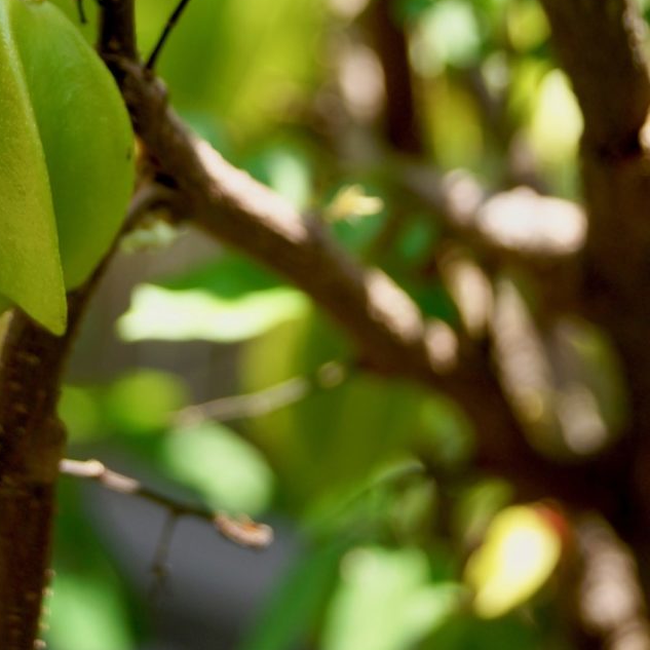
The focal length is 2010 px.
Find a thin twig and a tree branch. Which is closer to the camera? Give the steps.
Thin twig: at (173, 505), depth: about 37.7 cm
Tree branch: at (352, 299), depth: about 42.5 cm
Comparison: 37.7 < 42.5
Answer: thin twig
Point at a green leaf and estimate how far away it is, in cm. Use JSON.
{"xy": [209, 306], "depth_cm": 43.7}
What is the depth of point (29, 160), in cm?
32.1
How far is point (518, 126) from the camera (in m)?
0.568
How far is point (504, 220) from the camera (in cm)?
46.8
